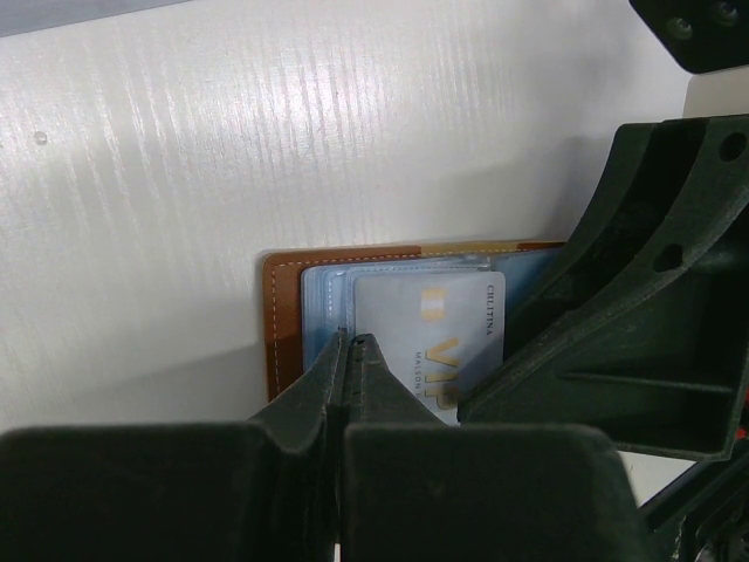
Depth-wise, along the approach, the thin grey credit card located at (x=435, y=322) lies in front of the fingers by 0.011 m.
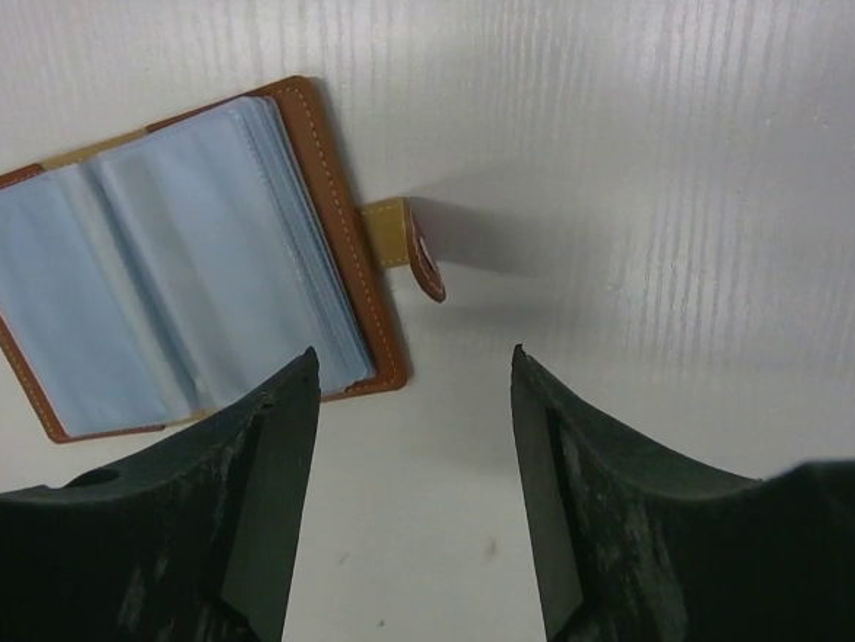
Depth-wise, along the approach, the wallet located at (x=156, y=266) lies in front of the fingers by 0.046 m.
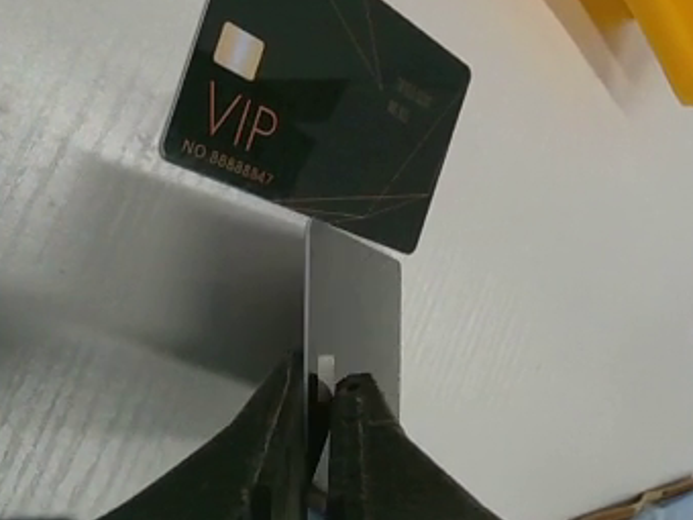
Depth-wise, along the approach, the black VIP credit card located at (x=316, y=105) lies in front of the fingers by 0.066 m.
